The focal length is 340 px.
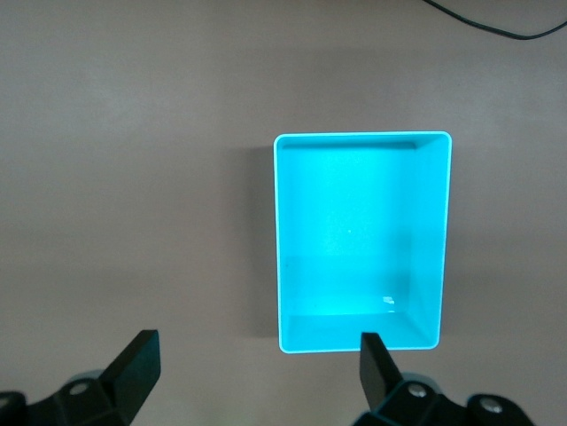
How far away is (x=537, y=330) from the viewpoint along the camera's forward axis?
1.940ft

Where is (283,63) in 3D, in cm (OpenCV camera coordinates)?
(-0.3, -22.9, 51.9)

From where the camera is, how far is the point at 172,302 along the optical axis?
58.1 centimetres

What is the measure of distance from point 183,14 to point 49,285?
1.607 feet

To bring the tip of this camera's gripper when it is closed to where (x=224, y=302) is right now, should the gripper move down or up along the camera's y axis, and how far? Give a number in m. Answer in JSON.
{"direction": "down", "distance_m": 0.089}

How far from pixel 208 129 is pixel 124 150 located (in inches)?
5.44

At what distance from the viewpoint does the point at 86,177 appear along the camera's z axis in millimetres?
545

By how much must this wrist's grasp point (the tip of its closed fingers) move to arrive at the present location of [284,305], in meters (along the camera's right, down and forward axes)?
(0.009, 0.090, 0.398)

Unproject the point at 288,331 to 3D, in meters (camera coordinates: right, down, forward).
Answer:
(0.004, 0.186, 0.545)

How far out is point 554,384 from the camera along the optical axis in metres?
0.608

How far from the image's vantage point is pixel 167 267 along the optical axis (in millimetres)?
571

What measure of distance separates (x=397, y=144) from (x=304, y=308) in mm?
310

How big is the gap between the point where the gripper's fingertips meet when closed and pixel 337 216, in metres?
0.410

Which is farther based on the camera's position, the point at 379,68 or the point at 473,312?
the point at 473,312

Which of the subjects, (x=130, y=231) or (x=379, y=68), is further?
(x=130, y=231)

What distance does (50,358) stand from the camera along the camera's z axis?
1.955 feet

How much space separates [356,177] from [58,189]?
0.479 metres

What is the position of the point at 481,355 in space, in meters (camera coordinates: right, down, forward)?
(0.345, 0.248, 0.599)

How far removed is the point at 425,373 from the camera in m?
0.605

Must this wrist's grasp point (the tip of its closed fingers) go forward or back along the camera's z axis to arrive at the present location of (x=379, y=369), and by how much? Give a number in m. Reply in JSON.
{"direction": "back", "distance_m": 0.045}

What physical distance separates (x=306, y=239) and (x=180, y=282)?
0.223 metres

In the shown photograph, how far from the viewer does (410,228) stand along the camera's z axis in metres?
0.559

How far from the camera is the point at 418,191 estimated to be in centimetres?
53.7

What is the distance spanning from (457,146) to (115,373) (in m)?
0.563

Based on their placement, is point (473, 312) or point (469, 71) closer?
point (469, 71)
